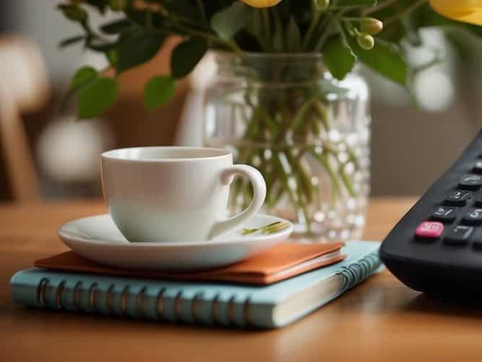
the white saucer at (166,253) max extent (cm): 11.9
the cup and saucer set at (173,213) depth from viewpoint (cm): 85.6
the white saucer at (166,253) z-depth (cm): 83.3
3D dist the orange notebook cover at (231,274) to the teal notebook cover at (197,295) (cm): 2.7
